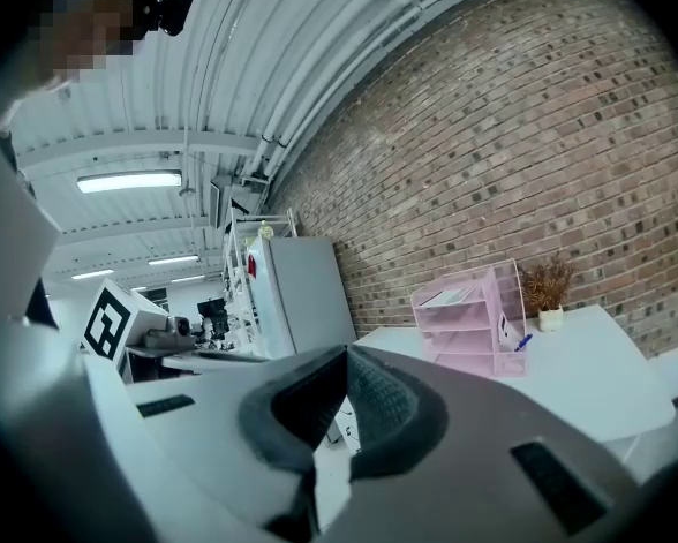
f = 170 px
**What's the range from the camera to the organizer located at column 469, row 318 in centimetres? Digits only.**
40.2

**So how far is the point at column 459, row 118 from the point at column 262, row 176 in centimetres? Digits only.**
195.4

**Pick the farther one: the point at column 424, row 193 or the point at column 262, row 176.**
point at column 262, row 176

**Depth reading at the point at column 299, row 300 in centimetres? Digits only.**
103.9

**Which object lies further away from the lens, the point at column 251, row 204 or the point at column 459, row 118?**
point at column 251, row 204

